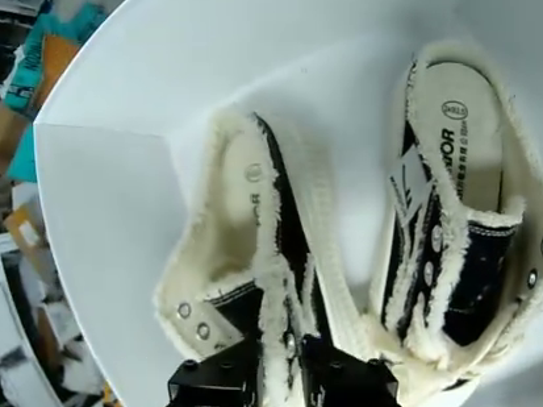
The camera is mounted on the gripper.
Prompt: Is the point at (462, 244) farther from the camera than the point at (354, 5)? Write 1 for yes and 0 for no.
Response: 0

Prompt: For this image, is the camera closer to the point at (183, 387) or not, when compared with the point at (221, 46)? Write 1 for yes and 0 for no.
Response: 1

Prompt: Using depth, how far is the point at (354, 5) from the white shoebox at pixel (116, 194)?
Response: My estimate is 21.0 cm.

Prompt: In terms of distance from the camera, does the point at (57, 279) exceed the point at (271, 87)? Write 1 for yes and 0 for no.
Response: 1

Prompt: distance from camera to the white shoebox at pixel (116, 194)?
Response: Roughly 17.9 cm.

